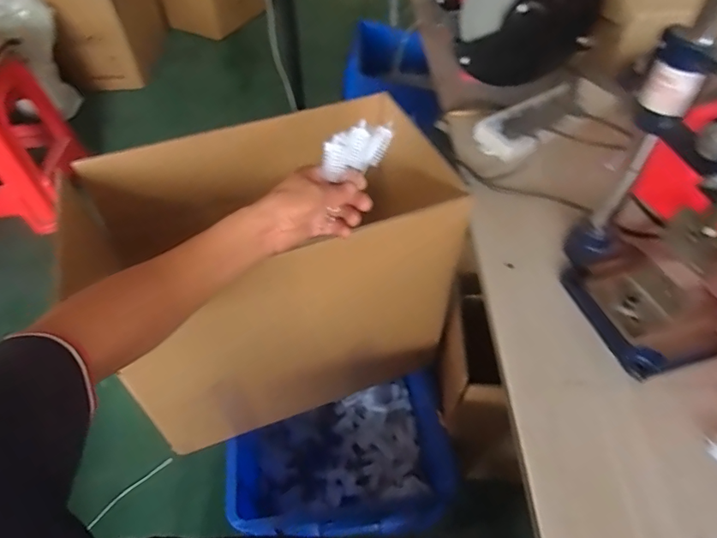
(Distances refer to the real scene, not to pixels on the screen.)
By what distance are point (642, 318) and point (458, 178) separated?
319 mm

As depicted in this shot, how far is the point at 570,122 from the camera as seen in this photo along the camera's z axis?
0.781 metres

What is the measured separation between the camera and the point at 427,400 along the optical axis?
1017 mm

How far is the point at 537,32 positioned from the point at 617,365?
57.1 centimetres

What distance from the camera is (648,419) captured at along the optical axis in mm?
499

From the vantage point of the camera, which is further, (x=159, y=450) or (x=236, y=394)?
(x=159, y=450)

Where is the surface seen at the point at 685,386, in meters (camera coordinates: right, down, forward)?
(0.339, 0.123, 0.522)

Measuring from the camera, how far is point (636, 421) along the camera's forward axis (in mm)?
499

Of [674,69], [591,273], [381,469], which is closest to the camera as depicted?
[674,69]

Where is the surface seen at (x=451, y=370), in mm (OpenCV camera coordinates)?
(179, 198, 951)

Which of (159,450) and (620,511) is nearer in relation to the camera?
(620,511)

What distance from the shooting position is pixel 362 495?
106.2cm

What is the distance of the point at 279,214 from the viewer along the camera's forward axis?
0.512 metres

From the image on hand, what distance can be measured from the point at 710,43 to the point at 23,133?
2.180 metres

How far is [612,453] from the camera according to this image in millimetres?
482

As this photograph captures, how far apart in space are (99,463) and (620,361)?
125.4cm

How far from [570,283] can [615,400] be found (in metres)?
0.147

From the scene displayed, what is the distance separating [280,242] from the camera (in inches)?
20.86

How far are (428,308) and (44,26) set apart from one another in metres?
2.135

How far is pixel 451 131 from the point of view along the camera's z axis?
821 mm

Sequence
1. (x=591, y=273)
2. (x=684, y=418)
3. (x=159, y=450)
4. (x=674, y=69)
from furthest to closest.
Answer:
1. (x=159, y=450)
2. (x=591, y=273)
3. (x=684, y=418)
4. (x=674, y=69)

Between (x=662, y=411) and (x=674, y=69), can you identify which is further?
(x=662, y=411)

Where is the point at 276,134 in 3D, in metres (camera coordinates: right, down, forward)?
(-0.144, -0.233, 0.831)
